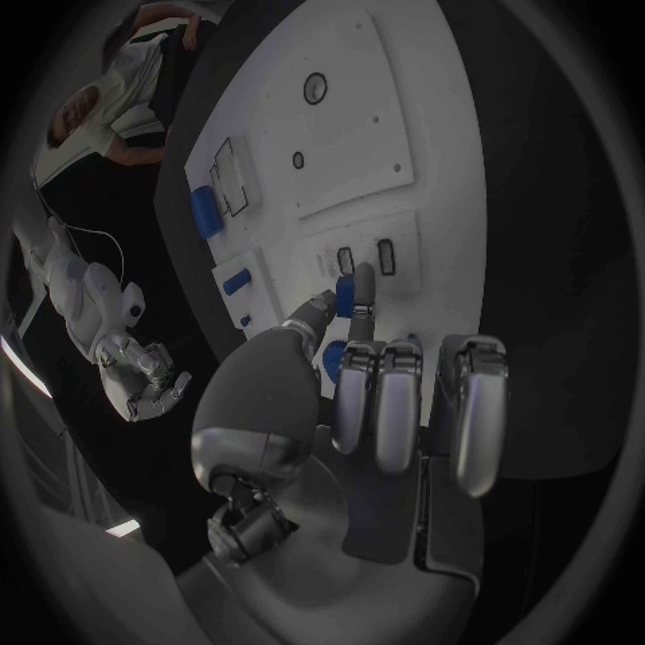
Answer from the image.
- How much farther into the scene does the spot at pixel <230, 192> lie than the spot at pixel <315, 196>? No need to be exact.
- 0.04 m
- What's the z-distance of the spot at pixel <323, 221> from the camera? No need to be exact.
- 0.16 m
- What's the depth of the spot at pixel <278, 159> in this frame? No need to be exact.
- 0.14 m
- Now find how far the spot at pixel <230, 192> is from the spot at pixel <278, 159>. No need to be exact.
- 0.08 m
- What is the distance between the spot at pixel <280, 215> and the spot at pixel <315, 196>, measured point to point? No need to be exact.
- 0.05 m
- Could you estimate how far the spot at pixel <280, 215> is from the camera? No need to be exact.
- 0.18 m
